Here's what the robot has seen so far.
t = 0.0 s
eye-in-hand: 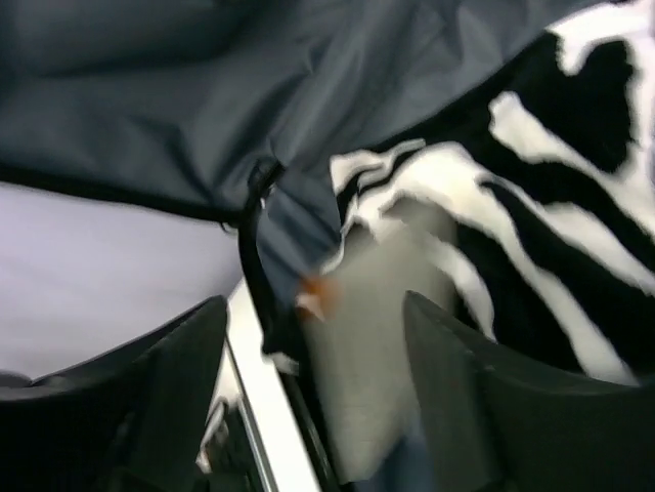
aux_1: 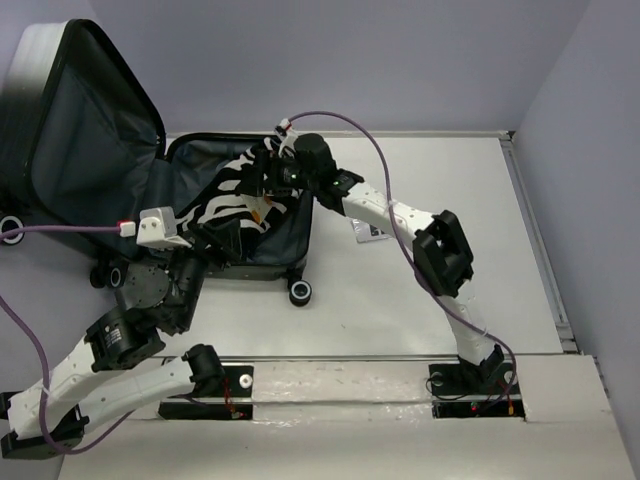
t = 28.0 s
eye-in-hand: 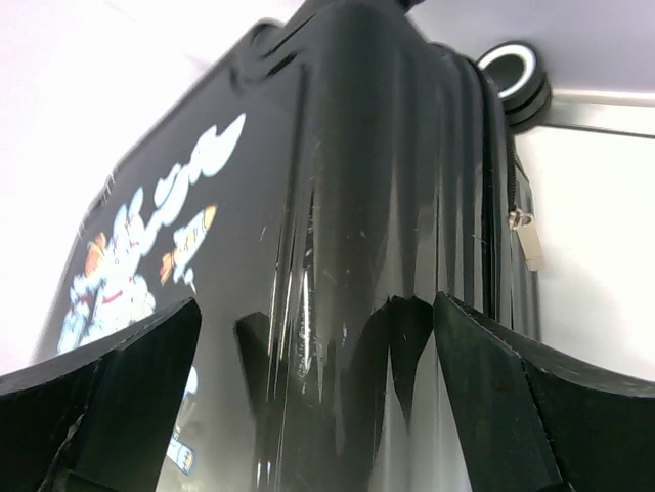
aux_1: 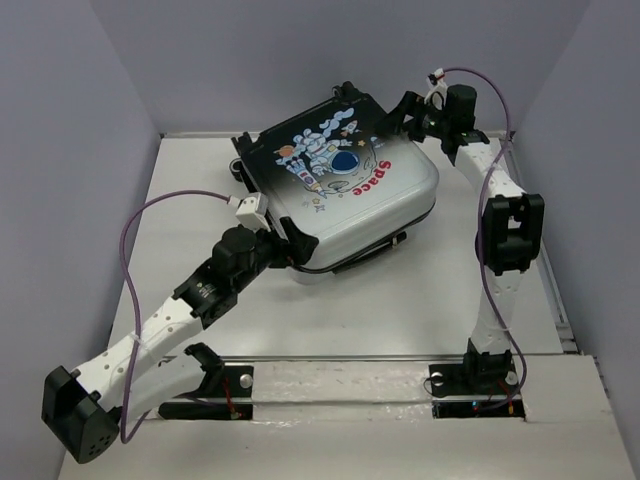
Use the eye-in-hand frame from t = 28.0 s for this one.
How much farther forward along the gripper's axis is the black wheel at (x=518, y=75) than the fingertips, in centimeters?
21.7cm.
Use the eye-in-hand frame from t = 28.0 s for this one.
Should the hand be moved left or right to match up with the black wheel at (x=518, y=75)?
Right.
